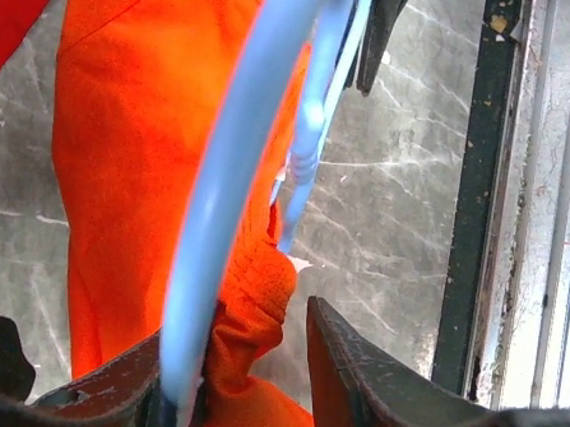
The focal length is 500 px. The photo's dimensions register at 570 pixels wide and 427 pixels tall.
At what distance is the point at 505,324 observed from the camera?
383 mm

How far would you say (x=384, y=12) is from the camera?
0.528 ft

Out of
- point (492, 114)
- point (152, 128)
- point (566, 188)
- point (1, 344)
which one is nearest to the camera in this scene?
point (1, 344)

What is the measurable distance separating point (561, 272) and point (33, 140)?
0.421 m

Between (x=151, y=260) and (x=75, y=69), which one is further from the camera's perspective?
(x=75, y=69)

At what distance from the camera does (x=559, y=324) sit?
37.9 cm

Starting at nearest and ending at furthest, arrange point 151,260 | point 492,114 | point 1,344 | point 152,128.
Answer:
point 1,344 → point 151,260 → point 152,128 → point 492,114

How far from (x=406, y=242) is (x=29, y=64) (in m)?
0.328

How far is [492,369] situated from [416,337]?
63 mm

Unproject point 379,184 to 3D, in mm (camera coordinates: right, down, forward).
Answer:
(72, -22, 390)

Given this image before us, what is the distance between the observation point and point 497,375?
376 millimetres

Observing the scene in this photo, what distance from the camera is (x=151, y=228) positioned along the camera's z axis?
0.328m

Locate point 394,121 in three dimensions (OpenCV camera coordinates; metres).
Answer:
(0.085, -0.071, 0.398)

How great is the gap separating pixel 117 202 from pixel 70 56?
11.1 centimetres

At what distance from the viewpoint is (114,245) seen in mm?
330

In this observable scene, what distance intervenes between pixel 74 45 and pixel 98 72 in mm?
27

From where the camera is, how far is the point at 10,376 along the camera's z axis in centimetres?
17.0

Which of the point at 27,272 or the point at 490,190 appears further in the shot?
the point at 490,190

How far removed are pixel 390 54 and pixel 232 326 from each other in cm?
32.5

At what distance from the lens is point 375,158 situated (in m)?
0.393

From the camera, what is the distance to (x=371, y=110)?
39.8cm

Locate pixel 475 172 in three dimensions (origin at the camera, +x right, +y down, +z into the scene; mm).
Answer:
(153, -32, 410)

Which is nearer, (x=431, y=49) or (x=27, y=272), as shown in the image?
(x=27, y=272)
